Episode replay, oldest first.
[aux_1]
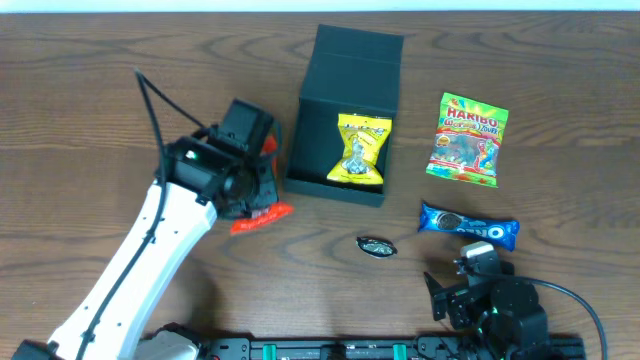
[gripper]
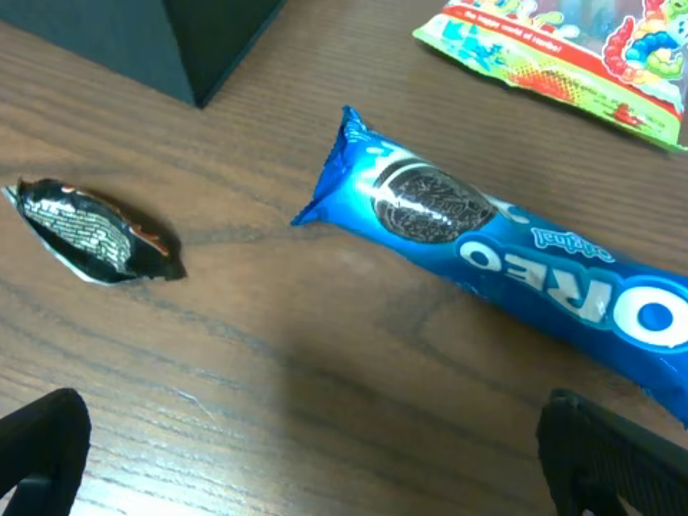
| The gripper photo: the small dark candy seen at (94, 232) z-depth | 19.1 cm |
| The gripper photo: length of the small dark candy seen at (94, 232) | 8.5 cm |
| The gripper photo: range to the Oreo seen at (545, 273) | 16.8 cm |
